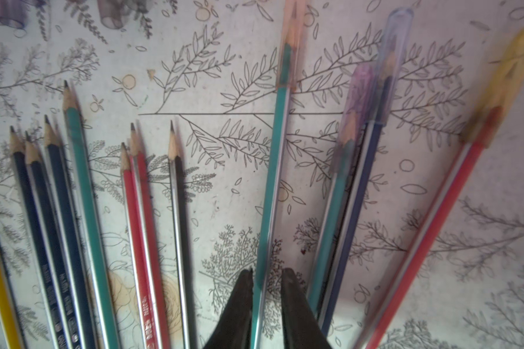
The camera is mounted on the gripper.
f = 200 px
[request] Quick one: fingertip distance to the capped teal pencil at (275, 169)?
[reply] Close to 52 millimeters.
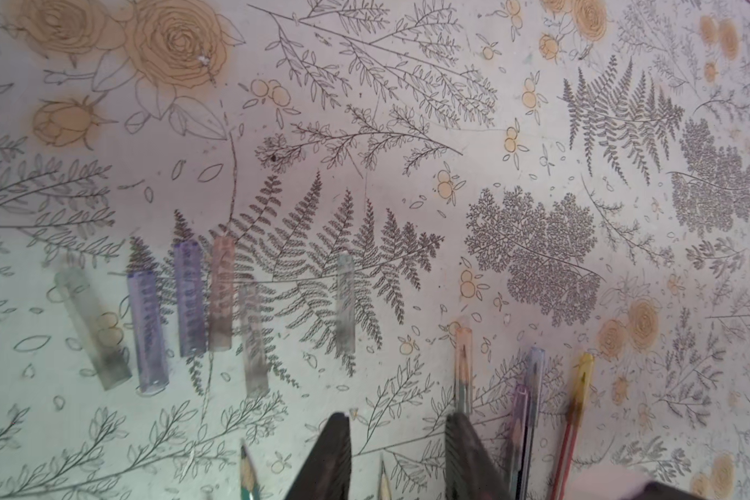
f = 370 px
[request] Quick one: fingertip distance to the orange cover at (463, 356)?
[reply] Close to 136 millimeters.
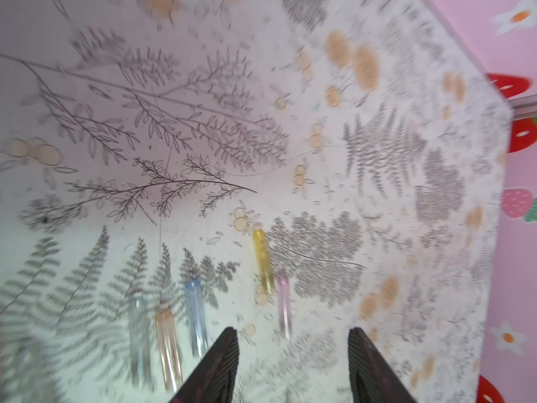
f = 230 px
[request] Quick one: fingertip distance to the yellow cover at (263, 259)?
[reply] Close to 86 millimeters.
